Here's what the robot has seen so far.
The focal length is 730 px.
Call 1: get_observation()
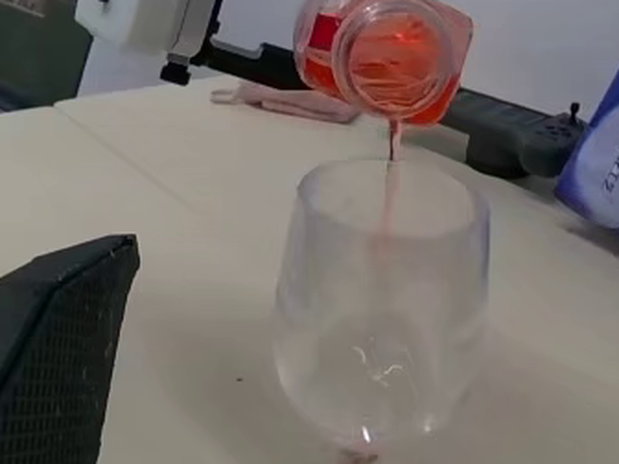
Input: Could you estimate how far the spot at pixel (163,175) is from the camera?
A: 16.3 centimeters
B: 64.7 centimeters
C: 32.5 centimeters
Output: B
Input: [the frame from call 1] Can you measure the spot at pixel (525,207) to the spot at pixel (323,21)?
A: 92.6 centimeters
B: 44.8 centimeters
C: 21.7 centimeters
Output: B
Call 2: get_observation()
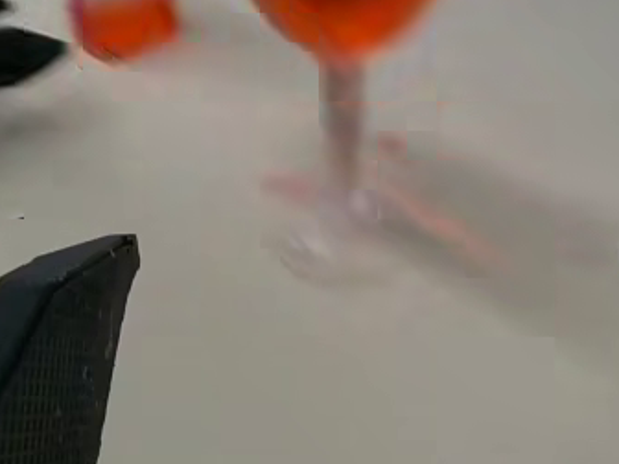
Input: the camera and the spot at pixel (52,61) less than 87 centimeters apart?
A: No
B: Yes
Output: B
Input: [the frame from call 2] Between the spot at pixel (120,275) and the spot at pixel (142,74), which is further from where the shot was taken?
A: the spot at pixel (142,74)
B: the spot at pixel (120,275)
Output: A
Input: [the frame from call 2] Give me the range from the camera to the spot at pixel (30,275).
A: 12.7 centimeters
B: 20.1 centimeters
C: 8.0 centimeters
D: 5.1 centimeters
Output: C
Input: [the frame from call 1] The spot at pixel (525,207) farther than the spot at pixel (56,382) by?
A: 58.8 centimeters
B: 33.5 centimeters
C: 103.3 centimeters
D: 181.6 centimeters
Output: A
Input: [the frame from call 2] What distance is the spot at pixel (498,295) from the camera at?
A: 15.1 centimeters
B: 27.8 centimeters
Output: B
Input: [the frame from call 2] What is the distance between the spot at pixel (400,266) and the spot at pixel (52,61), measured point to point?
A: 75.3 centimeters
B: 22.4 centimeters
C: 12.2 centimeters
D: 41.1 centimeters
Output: B
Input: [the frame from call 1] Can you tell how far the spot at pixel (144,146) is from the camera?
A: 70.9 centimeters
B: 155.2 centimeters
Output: A
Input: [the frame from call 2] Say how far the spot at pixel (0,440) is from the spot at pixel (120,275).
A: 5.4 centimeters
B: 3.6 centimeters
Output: B
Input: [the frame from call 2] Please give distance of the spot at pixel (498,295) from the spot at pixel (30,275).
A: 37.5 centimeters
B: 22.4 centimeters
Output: B
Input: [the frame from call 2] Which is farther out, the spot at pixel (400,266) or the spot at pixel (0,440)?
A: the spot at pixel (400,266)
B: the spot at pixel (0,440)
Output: A
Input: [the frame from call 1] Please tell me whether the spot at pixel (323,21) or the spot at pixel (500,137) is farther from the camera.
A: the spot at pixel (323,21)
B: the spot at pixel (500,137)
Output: B
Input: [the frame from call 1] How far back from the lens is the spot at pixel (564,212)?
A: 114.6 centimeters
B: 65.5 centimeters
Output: B
